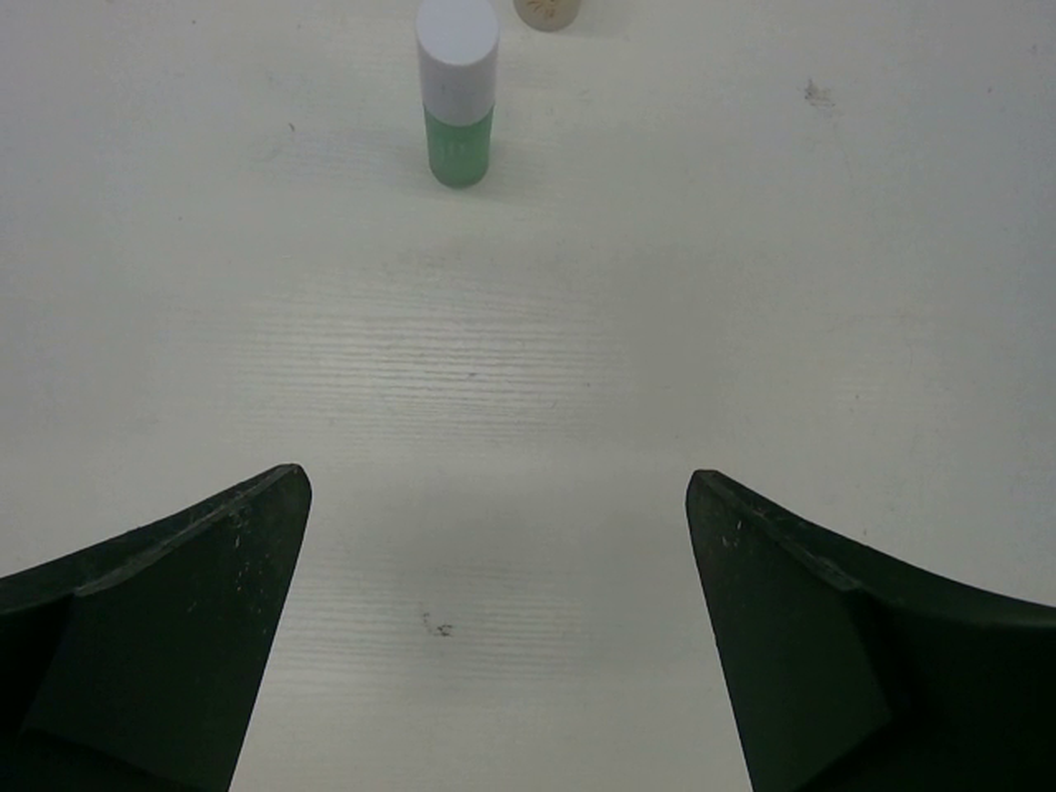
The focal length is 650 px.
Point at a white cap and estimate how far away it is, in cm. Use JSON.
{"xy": [456, 28], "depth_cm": 22.3}
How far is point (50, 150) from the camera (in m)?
0.317
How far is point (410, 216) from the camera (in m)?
0.333
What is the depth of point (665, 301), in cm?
34.4
